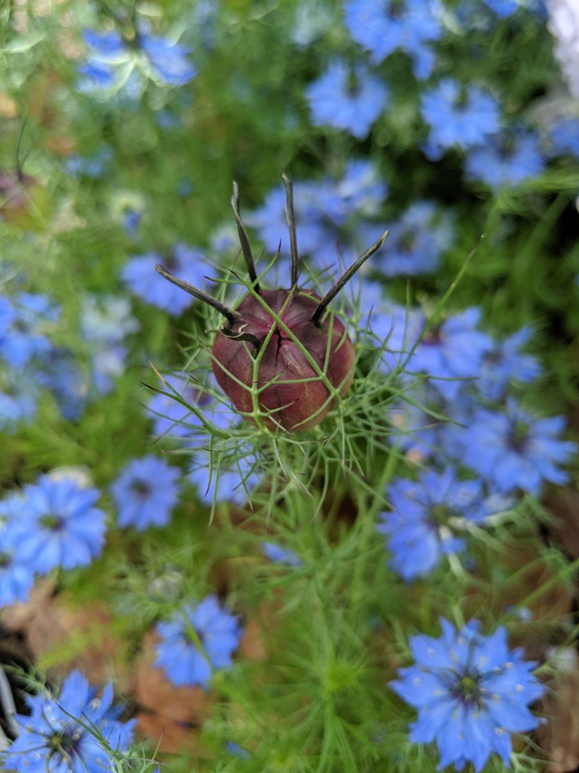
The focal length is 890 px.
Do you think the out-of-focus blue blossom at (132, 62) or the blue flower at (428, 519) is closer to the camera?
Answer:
the blue flower
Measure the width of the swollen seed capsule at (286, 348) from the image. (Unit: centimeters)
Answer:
2.4 centimeters
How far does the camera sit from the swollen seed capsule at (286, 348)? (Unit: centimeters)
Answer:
15.9 centimeters
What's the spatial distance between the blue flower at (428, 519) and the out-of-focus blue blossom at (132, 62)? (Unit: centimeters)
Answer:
16.3 centimeters
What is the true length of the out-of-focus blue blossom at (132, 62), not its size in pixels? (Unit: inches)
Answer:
1.4 inches
